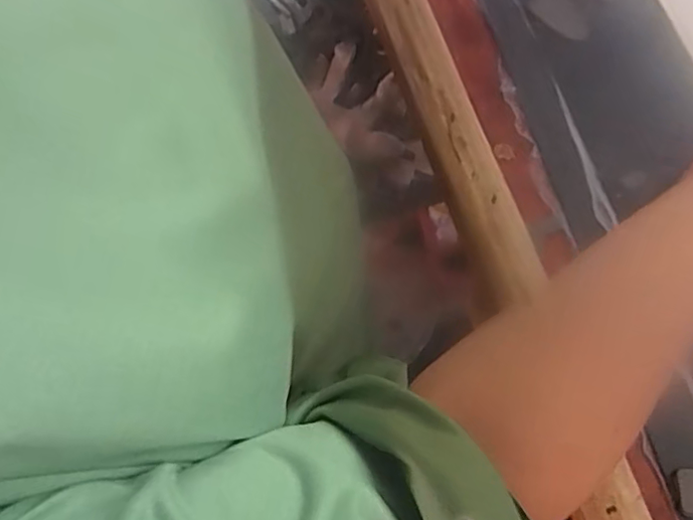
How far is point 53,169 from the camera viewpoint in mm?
165

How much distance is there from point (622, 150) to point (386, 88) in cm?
38.3

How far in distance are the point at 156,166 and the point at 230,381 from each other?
0.07 meters

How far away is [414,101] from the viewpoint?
0.40 metres

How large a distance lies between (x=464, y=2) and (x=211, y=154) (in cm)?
30.8

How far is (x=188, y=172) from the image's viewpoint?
194 millimetres

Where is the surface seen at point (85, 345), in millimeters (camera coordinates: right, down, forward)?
(-62, 22, 146)

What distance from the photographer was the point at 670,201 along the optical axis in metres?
0.28

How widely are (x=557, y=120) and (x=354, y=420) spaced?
11.07 inches

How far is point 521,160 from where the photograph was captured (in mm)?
383

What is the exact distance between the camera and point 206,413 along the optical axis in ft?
0.53

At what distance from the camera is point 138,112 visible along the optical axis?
0.19 m

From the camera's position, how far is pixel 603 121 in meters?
0.38

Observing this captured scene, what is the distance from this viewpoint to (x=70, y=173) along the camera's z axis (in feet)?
0.55

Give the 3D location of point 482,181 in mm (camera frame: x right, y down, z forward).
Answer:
(84, -46, 355)

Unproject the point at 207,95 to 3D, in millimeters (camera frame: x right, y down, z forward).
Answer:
(-45, -53, 209)
